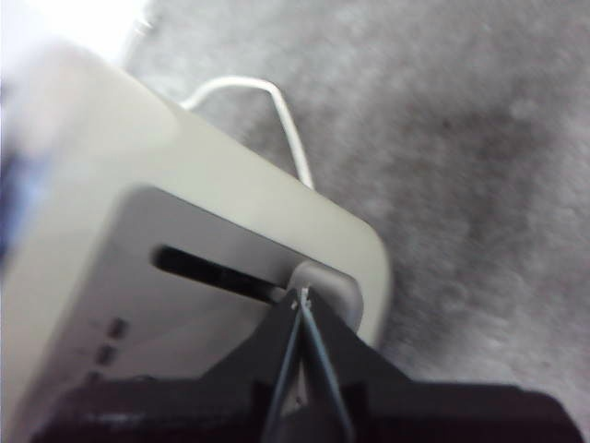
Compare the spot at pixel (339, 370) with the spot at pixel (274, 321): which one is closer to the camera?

The spot at pixel (339, 370)

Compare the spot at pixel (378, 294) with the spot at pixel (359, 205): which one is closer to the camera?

The spot at pixel (378, 294)

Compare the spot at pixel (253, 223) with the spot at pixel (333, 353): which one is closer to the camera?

The spot at pixel (333, 353)

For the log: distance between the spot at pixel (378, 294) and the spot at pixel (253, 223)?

About 88 mm

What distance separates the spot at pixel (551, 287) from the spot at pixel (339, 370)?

About 123 mm

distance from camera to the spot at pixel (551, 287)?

About 165 mm

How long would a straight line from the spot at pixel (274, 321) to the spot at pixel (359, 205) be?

About 151 mm

